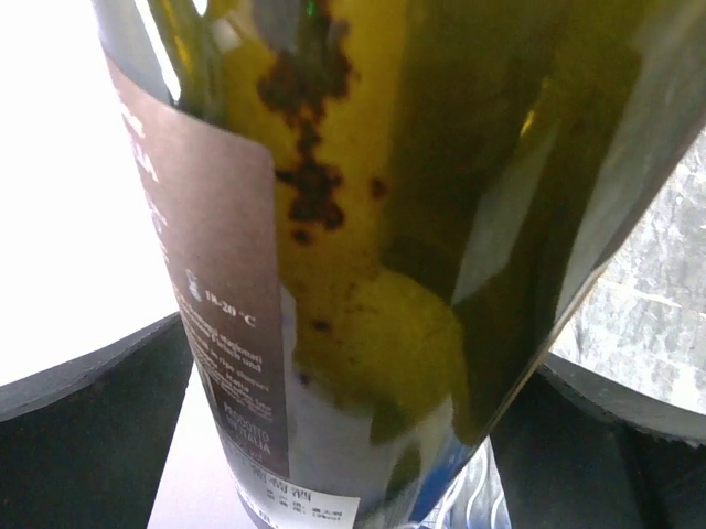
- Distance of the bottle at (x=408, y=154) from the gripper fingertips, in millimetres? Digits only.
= 108
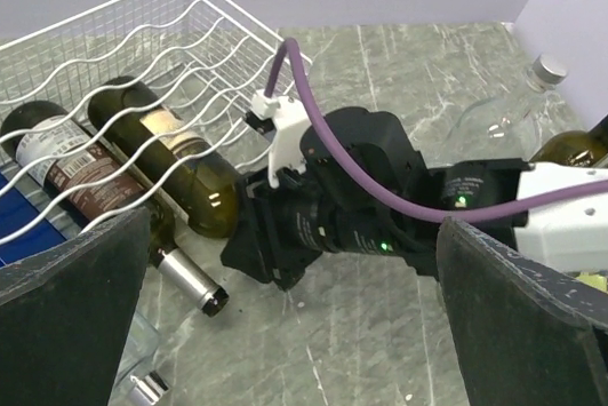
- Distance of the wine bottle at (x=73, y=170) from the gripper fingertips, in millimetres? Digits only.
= 393
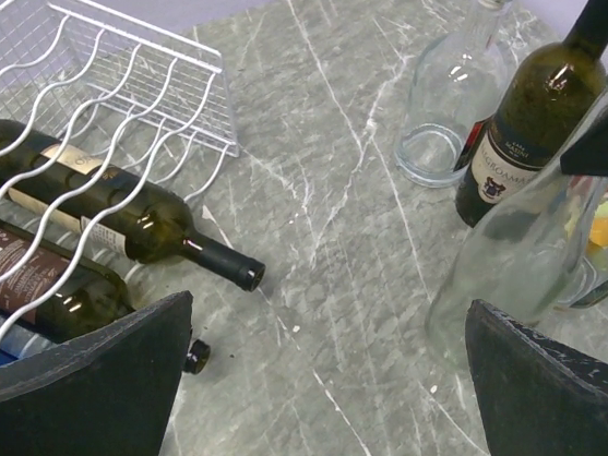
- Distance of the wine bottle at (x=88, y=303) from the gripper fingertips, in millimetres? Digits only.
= 313
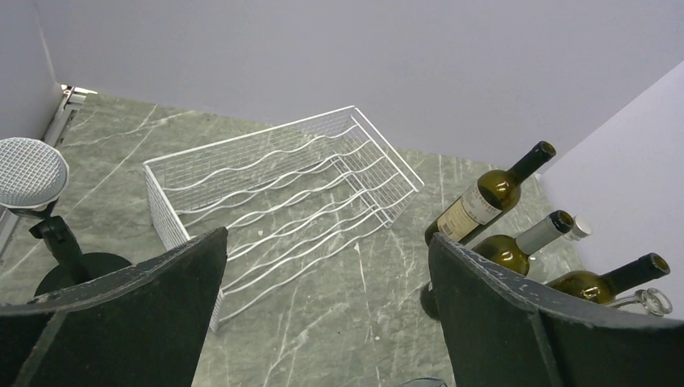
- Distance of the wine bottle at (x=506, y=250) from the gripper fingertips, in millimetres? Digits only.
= 404
